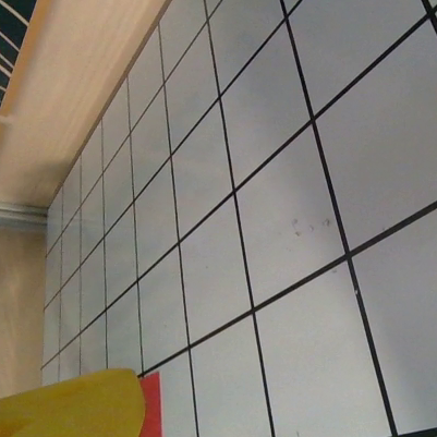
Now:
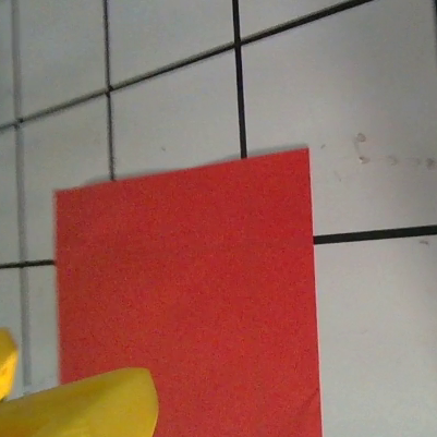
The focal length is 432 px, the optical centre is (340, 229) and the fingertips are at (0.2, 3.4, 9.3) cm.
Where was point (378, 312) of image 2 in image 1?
[319, 327]
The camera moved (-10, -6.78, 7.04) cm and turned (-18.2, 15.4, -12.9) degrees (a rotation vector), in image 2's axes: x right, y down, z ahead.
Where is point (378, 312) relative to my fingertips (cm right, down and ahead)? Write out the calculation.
Match in image 1: (319, 327)
Lens distortion: small
Corrected for the turn = (319, 327) rotated by (18.2, -15.4, 12.9) degrees = (193, 169)
Parallax in x = 193 − 378 = -185 px
Pixels from centre = 193 − 340 = -147 px
Depth = (focal length × move right − pixels from centre × move ahead) / parallax = (432 × (-10) − (-147) × 7.04) / (-185) = (-4320 − (-1034.88)) / (-185) = -3285.12 / (-185) = 17.8 cm
Right of the camera = (x − centre x) × depth / focal length = (378 − 340) × 17.8 / 432 = 1.6 cm
Down from the camera = (y − centre y) × depth / focal length = (312 − 229) × 17.8 / 432 = 3.4 cm
From the fingertips = (right, down, depth) − fingertips = (1.6, 3.4, 17.8) − (0.2, 3.4, 9.3) = (1.4, 0.0, 8.5) cm
Between the fingers? no
